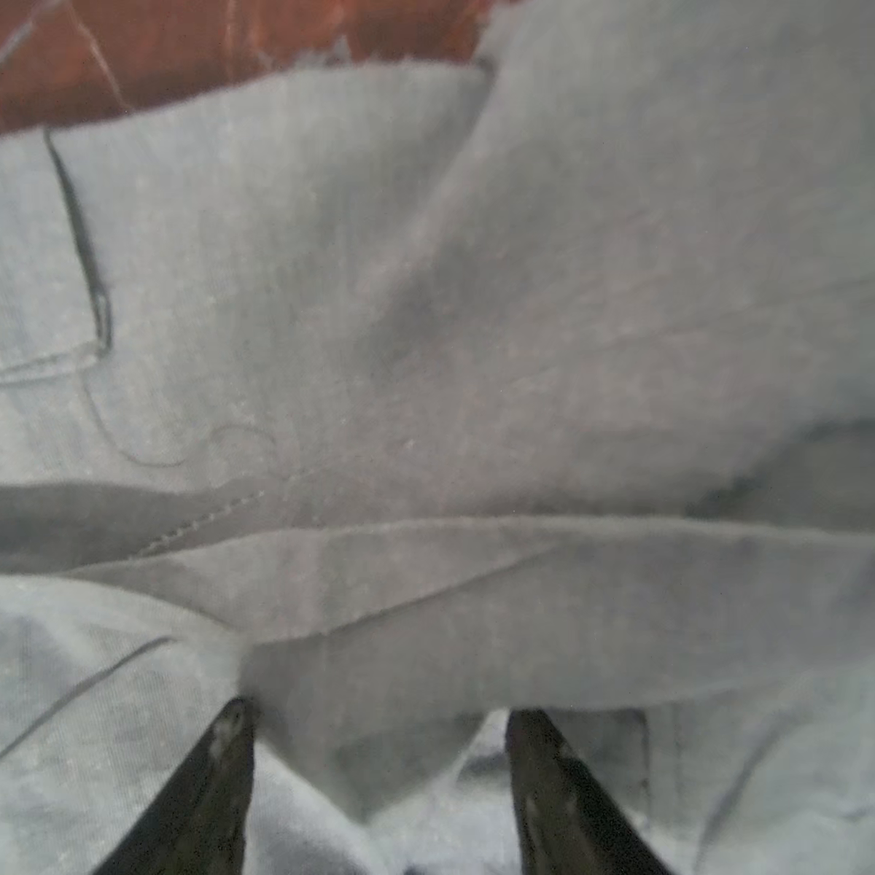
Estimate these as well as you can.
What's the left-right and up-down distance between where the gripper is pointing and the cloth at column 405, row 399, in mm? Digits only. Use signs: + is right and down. [7, -53]
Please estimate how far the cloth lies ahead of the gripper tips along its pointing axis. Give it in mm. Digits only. 23
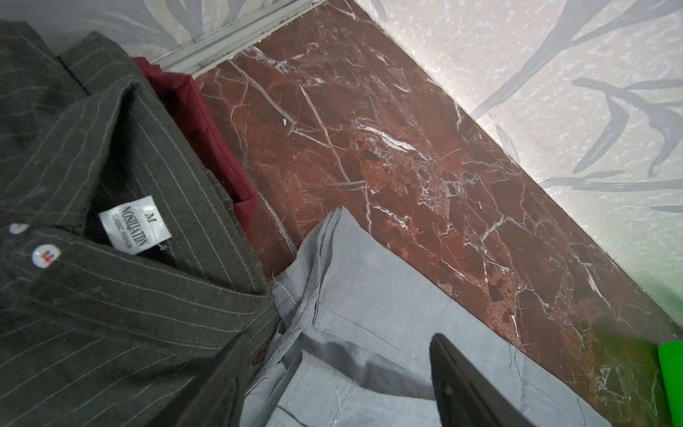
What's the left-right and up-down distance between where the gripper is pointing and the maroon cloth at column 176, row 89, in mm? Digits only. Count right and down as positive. [-150, -83]
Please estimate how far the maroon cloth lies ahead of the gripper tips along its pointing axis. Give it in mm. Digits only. 189
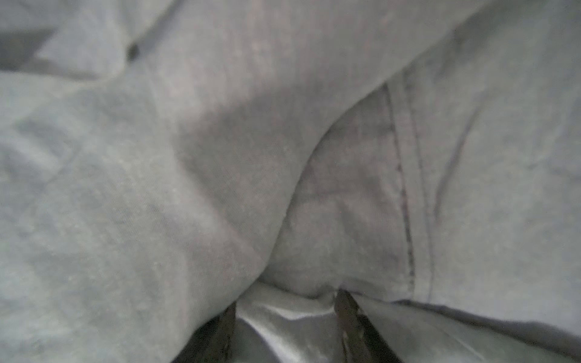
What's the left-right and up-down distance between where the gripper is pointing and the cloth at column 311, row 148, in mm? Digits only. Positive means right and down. [14, -60]
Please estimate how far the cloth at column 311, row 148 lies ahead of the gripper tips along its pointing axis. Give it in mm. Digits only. 23
